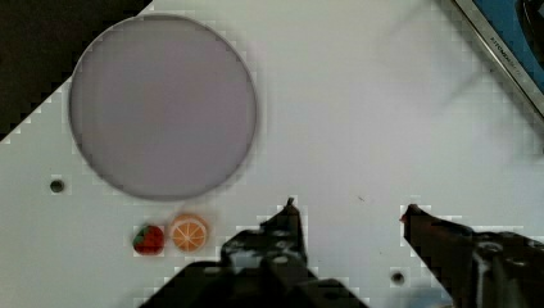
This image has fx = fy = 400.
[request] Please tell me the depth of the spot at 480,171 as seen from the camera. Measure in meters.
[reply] Approximately 0.528 m.
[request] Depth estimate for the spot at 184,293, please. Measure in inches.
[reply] Close to 3.7 in.
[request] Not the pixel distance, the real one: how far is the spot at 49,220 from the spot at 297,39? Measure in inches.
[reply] It comes to 16.3 in.
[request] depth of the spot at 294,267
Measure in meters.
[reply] Its depth is about 0.107 m.
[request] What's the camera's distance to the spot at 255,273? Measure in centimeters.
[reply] I'd say 10.6 cm.
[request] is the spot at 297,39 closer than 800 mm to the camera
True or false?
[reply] True.
